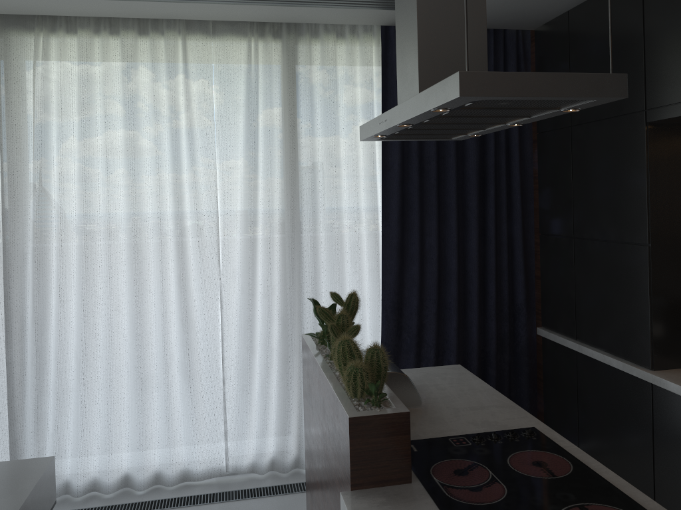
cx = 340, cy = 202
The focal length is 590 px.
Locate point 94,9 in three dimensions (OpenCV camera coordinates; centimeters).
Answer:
(-124, -97, 296)

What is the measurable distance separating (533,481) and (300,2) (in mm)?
2309

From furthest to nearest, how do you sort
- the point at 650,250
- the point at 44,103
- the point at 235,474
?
the point at 235,474, the point at 44,103, the point at 650,250

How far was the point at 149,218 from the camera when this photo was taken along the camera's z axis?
3.24 meters

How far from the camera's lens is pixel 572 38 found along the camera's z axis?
3.13m

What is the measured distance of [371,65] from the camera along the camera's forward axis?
340 centimetres

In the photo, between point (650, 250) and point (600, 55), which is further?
point (600, 55)

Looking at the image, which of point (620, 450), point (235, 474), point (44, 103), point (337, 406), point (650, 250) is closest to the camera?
point (337, 406)

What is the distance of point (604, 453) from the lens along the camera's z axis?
2.96 meters

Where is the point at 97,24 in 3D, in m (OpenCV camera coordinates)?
(-1.31, -0.97, 3.18)

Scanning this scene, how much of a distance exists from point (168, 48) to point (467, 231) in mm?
1997

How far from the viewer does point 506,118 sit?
72.1 inches

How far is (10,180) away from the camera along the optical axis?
121 inches

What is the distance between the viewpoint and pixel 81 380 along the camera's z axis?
311 centimetres

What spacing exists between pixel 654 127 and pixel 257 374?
240 cm

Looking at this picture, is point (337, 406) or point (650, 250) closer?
point (337, 406)

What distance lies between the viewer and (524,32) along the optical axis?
11.8ft

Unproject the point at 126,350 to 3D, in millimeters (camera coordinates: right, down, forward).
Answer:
(-1172, 810, 3220)

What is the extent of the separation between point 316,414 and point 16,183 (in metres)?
2.02

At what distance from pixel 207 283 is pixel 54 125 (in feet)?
3.88

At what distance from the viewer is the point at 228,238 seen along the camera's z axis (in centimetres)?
328

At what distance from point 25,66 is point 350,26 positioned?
1772 mm

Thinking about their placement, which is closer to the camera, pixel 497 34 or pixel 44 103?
pixel 44 103
